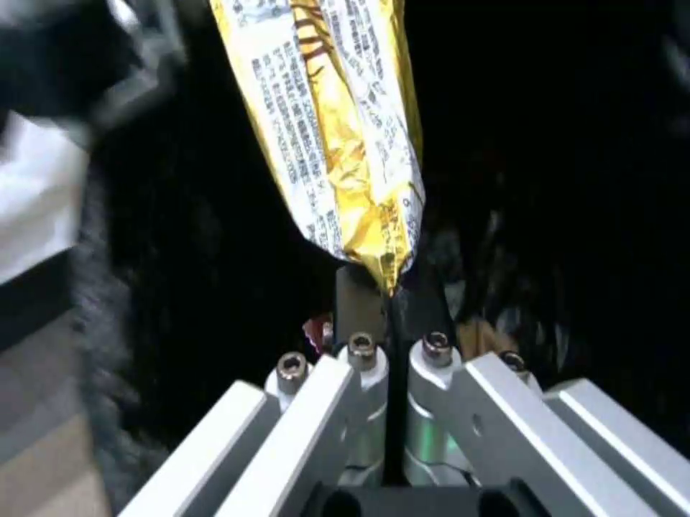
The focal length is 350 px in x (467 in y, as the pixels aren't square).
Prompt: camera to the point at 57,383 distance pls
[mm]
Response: 596 mm

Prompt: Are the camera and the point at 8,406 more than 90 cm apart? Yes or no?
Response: no

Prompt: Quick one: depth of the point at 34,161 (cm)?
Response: 38.0 cm

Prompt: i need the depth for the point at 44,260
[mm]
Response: 447 mm

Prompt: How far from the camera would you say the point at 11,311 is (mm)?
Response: 469 mm

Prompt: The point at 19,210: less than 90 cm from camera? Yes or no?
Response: yes

